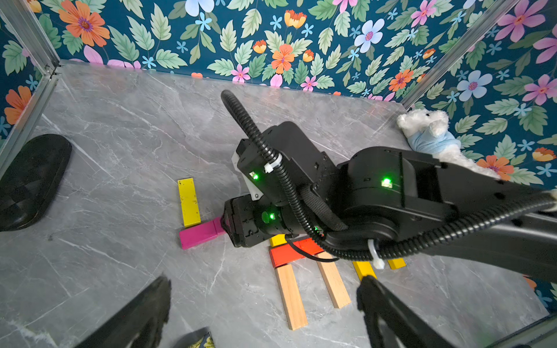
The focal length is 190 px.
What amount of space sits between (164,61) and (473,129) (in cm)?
97.8

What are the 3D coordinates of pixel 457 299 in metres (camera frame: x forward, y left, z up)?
(0.427, -0.415, -0.255)

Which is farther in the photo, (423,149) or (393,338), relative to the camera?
(423,149)

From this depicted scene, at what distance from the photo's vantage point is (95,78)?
469 mm

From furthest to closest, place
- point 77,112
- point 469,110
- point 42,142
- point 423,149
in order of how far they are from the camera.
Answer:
point 469,110
point 423,149
point 77,112
point 42,142

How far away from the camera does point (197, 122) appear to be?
0.482m

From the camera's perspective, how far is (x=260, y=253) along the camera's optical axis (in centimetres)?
36.5

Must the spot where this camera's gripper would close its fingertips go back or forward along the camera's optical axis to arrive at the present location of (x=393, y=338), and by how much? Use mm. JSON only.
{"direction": "back", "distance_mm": 17}

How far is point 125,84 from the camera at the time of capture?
0.483 meters

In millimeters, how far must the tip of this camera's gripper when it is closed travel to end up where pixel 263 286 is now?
278

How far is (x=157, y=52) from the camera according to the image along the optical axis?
0.514 meters

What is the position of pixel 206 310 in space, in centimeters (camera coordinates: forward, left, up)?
(30.2, 9.7, -19.7)

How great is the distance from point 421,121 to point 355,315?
565mm

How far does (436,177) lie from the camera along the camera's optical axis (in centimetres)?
15.0

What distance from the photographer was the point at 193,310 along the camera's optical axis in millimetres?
299

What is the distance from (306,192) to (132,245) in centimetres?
31.7

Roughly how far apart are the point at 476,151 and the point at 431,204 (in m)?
0.765

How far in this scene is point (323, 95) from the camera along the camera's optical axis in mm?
686

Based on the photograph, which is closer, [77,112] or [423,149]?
[77,112]

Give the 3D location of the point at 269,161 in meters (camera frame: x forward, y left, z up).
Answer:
(0.153, 0.000, 0.010)

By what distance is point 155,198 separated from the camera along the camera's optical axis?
0.366m

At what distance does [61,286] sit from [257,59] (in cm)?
61.4

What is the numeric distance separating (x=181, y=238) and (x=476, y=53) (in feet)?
3.216

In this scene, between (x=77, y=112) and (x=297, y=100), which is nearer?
(x=77, y=112)

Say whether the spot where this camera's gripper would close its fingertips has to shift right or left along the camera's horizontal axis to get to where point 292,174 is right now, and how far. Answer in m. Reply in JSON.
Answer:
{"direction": "right", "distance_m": 0.019}

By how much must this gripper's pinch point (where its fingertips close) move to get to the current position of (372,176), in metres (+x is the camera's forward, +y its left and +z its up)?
(0.058, -0.081, 0.049)

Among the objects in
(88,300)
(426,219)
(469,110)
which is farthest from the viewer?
(469,110)
